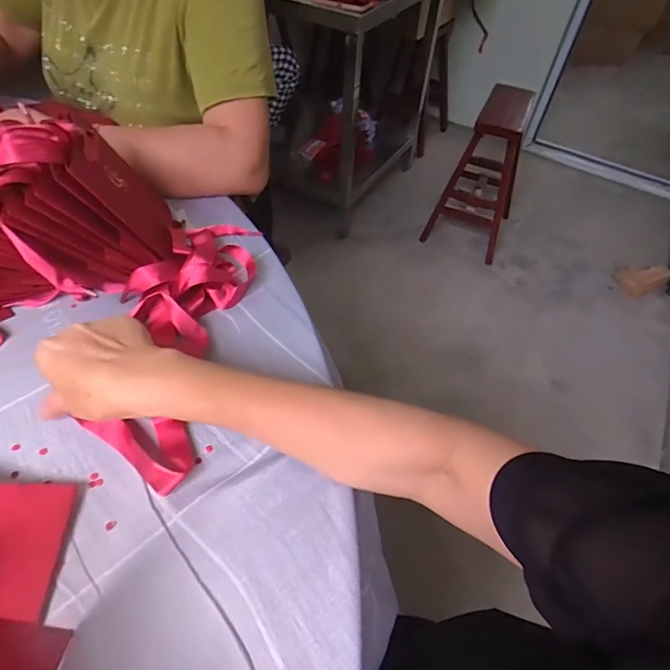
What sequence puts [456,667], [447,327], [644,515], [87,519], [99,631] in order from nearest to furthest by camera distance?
[644,515], [99,631], [87,519], [456,667], [447,327]

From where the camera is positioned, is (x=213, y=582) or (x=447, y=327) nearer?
(x=213, y=582)

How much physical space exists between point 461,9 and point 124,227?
2218 millimetres

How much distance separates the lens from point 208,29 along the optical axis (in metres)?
0.501

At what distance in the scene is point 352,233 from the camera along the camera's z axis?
1791 millimetres

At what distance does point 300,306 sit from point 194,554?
229 mm

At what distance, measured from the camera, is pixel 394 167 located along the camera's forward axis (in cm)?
208.6

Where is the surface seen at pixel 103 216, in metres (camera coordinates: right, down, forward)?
(-0.199, -0.102, 0.367)

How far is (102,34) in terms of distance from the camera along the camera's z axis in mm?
581

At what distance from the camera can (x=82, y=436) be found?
33.1 cm

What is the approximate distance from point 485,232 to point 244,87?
132.6 centimetres

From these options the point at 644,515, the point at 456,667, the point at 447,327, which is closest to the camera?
the point at 644,515

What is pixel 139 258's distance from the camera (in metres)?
0.401

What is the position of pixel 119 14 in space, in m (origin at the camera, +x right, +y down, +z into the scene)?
(-0.280, -0.415, 0.553)

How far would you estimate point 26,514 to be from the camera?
0.937 ft

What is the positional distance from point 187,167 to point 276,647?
47.1 cm

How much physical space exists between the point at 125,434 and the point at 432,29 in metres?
1.902

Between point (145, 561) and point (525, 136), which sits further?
point (525, 136)

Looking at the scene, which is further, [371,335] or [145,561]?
[371,335]

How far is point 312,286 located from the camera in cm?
200.3

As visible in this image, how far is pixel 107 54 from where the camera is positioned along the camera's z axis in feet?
1.955

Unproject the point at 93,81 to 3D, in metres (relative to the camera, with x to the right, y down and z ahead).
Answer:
(-0.346, -0.363, 0.610)
